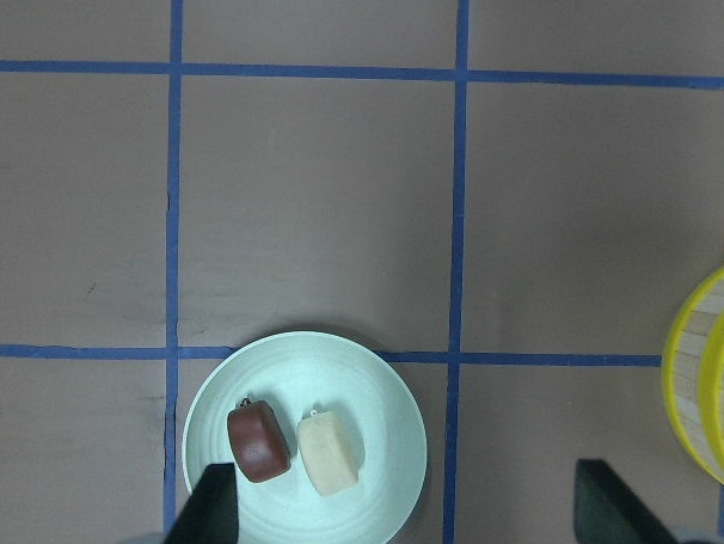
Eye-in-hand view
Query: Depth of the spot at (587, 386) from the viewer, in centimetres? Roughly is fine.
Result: 49 centimetres.
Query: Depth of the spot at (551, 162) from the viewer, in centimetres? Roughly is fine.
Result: 47 centimetres.
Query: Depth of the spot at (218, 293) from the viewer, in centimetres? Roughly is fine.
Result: 48 centimetres.
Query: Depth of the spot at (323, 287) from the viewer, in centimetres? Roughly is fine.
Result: 48 centimetres.
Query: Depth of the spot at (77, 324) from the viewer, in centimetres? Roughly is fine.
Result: 48 centimetres.
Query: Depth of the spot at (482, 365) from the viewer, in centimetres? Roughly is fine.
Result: 49 centimetres.
